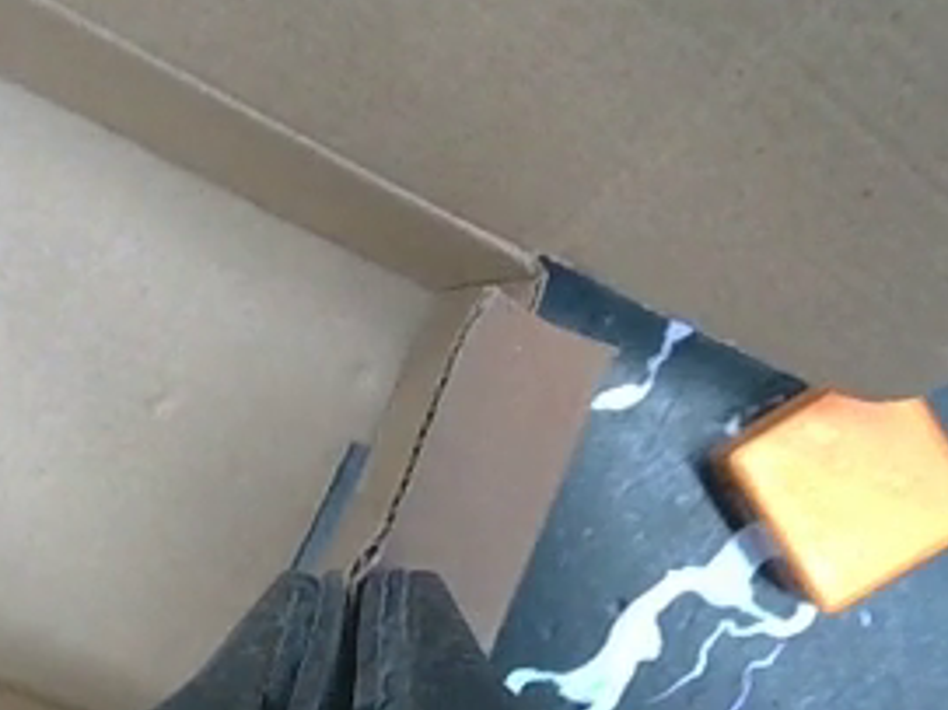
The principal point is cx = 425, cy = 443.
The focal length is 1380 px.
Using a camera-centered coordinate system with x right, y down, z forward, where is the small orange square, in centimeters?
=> (6.4, 0.7, 20.1)
